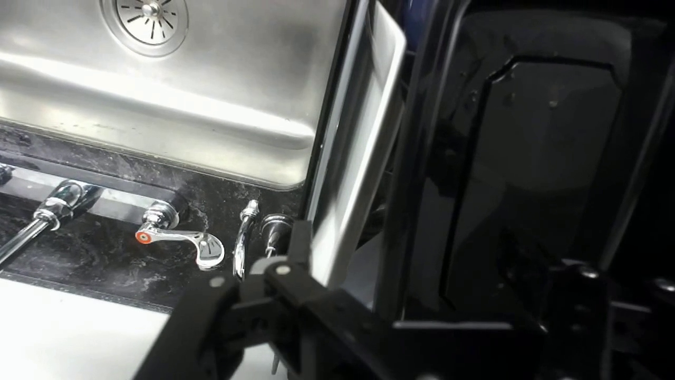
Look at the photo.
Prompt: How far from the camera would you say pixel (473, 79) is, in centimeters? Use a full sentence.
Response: The depth of pixel (473, 79) is 17.2 centimeters.

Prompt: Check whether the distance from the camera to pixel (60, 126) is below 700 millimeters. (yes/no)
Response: yes

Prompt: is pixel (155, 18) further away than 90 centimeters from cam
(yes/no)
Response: no

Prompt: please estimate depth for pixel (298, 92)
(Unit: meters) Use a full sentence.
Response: Pixel (298, 92) has a depth from the camera of 0.540 meters.

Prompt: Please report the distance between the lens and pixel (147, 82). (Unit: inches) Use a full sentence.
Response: The camera is separated from pixel (147, 82) by 21.7 inches.

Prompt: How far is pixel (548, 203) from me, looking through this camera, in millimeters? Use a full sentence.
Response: The z-distance from the camera to pixel (548, 203) is 196 millimeters.

